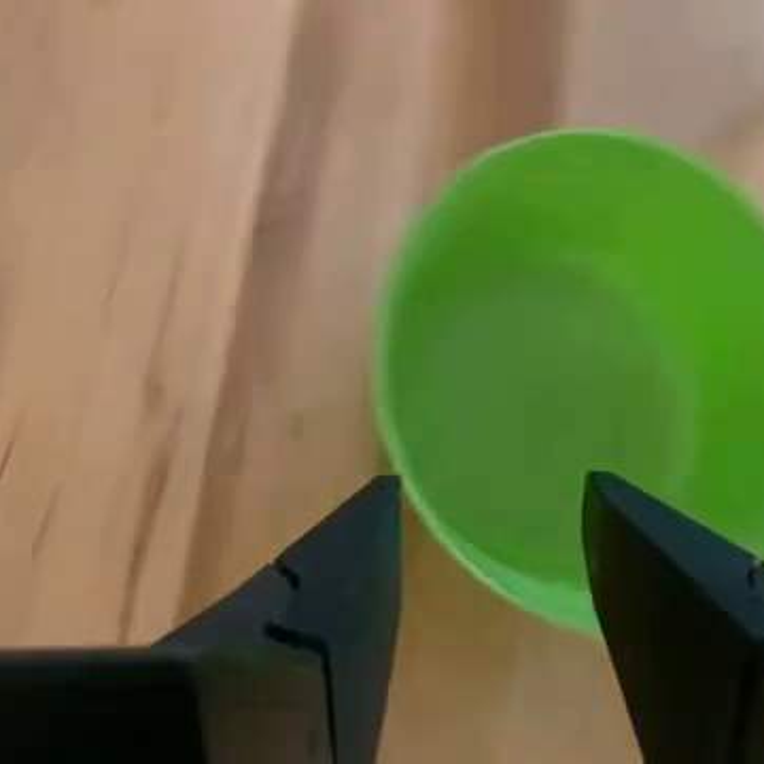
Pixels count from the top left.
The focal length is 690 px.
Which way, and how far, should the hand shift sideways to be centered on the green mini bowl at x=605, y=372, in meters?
0.041 m right, approximately.
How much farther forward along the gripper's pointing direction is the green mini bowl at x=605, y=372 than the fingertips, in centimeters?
9.8 cm ahead.
